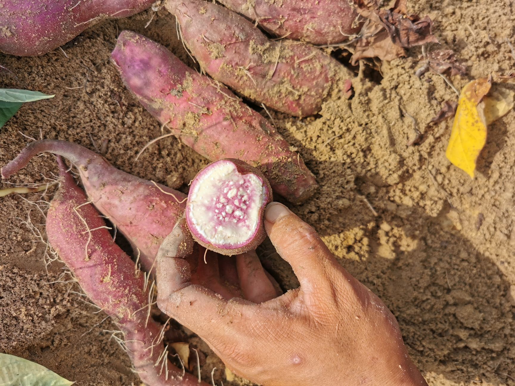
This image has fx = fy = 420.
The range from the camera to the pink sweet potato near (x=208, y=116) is 30.4 centimetres.
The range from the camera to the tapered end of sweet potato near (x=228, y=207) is 26.2 centimetres.
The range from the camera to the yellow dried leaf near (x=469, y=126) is 30.0 centimetres.
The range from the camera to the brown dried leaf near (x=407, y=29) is 30.0 centimetres.
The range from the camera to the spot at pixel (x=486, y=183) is 31.6 centimetres.
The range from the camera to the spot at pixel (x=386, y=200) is 31.5 centimetres.
